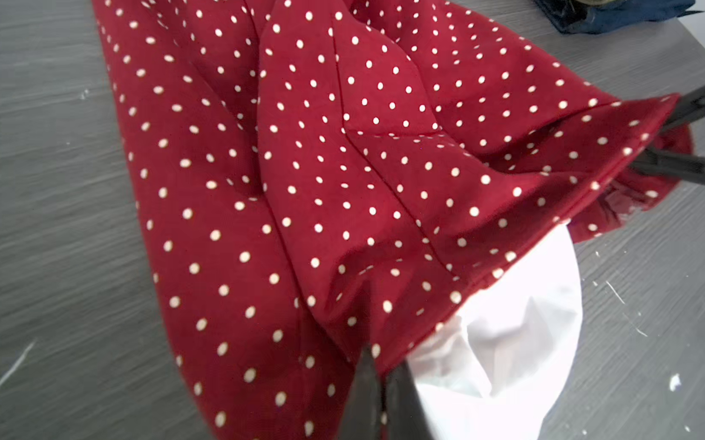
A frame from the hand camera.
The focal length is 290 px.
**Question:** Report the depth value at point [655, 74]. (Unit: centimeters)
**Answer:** ~27.6 cm

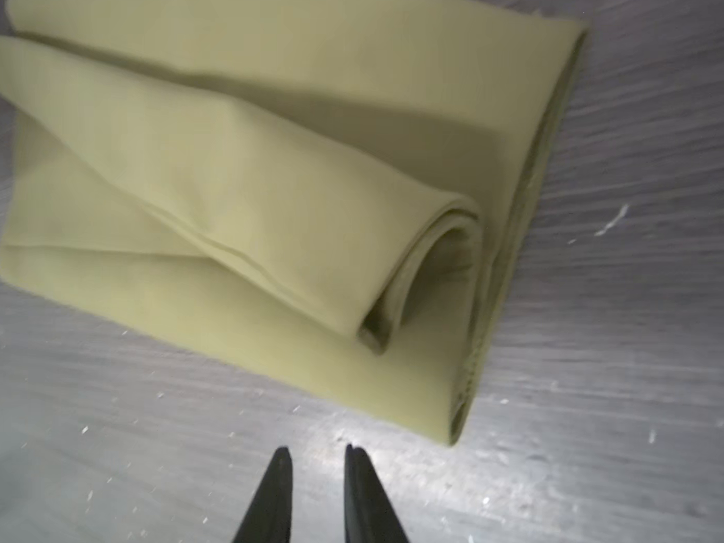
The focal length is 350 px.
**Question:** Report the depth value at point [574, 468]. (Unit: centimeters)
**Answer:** ~13.7 cm

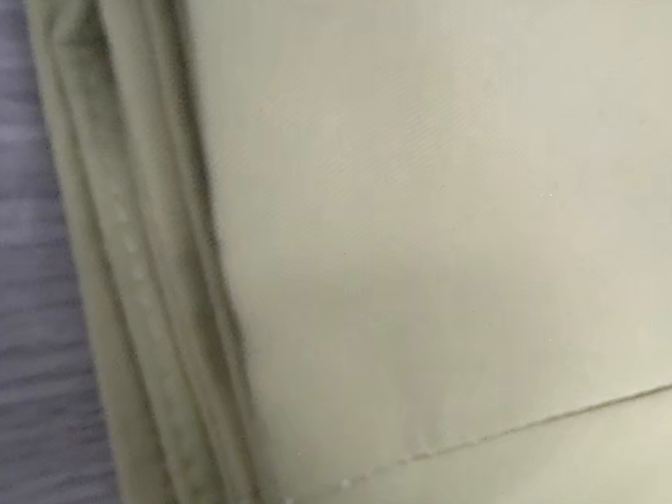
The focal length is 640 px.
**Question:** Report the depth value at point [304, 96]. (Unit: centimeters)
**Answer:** ~9.3 cm

